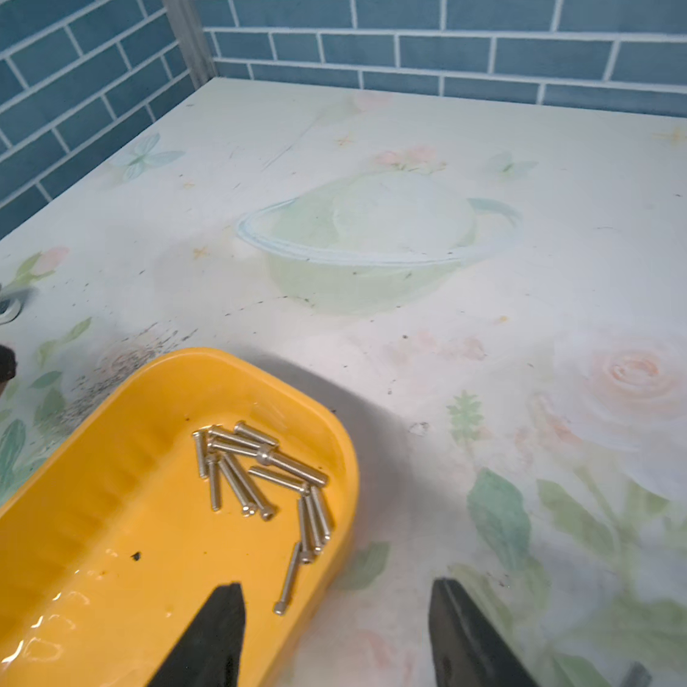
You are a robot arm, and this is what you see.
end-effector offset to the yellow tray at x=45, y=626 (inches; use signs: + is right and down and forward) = [-6.7, 6.0, 3.6]
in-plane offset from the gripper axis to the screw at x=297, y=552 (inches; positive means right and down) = [-0.7, 4.4]
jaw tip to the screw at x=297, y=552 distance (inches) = 6.1
